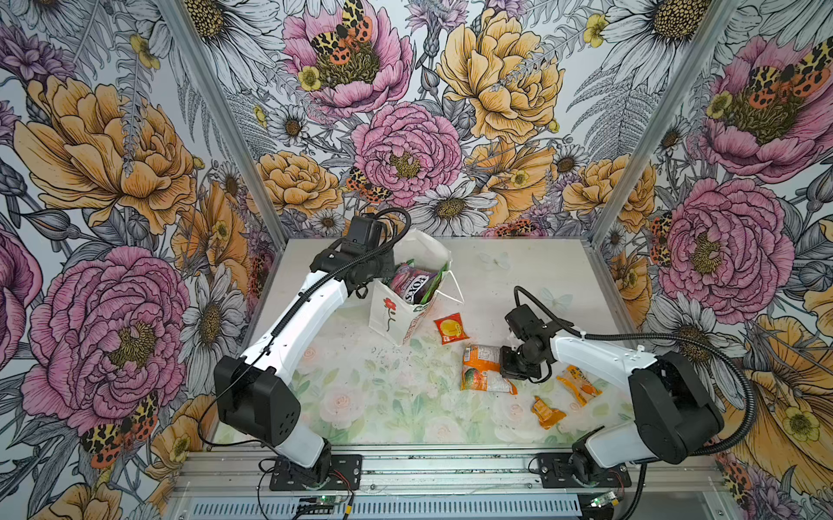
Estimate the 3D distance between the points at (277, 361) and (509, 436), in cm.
61.6
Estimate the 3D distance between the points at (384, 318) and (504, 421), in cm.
40.1
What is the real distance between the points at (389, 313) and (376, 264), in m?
0.193
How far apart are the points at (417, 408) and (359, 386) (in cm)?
16.4
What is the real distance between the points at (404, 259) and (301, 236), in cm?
51.6
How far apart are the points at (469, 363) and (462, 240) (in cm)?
53.2
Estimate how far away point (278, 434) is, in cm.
45.1
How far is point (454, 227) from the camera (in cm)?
124.1
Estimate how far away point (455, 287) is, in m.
0.820
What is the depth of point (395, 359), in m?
0.930
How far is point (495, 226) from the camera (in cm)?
124.1
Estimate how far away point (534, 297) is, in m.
0.691
